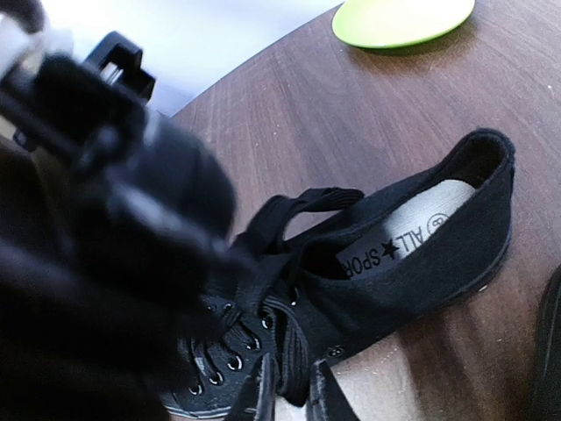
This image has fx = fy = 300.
**Is 1 inch forward too far, in the sense that the gripper's fingertips would go past the shoe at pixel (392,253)?**
nope

**Does the shoe have to shift right or left so it's in the horizontal middle of the photo?**
left

**Is the Euclidean distance from the gripper fingertips to the lime-green plate at pixel (369,24) greater than 30 inches?**
nope

**In image coordinates, must the lime-green plate at pixel (369,24) move up or down to reach the shoe?**
down

